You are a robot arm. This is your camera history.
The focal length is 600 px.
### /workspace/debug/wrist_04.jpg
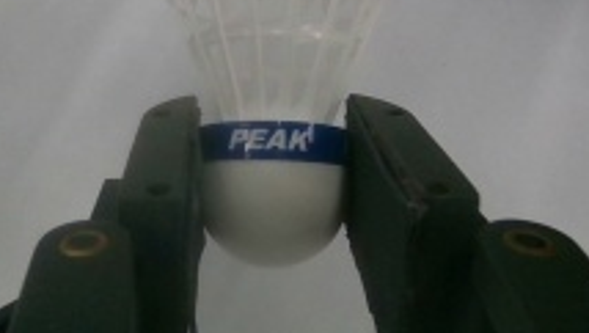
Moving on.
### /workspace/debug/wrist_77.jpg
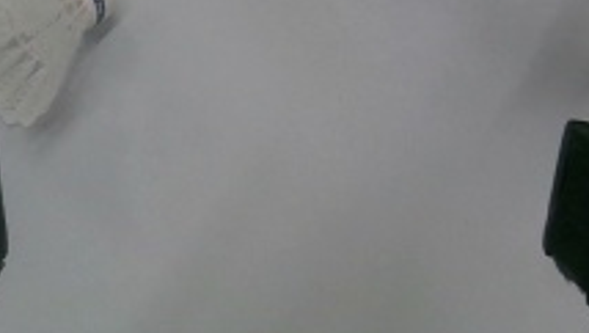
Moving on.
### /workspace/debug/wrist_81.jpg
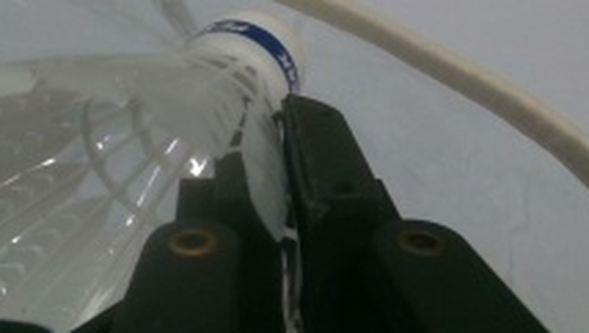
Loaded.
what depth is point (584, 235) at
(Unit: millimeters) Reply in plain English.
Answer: The camera is 376 millimeters from point (584, 235).
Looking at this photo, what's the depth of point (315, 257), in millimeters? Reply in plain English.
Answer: 81 millimeters, roughly.
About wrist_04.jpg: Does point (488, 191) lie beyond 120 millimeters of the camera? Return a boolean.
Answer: true
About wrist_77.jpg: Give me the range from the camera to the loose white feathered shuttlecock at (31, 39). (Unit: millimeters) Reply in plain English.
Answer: Somewhere near 257 millimeters.
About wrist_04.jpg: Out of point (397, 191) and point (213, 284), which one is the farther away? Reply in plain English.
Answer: That's point (213, 284).
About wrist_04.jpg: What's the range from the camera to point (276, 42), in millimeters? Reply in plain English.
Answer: About 77 millimeters from the camera.
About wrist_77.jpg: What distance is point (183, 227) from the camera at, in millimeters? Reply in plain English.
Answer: Looks like 265 millimeters.
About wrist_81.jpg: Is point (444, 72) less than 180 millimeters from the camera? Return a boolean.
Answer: true
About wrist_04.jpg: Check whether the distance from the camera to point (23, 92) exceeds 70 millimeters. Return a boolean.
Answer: true
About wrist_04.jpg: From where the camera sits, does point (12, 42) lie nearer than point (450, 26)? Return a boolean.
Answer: true
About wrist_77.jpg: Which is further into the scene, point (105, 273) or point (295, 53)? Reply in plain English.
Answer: Point (295, 53) is the farther one.
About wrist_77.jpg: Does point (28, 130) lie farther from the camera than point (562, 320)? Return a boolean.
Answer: false
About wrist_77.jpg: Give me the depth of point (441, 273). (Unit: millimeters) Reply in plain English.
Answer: I'd say 304 millimeters.
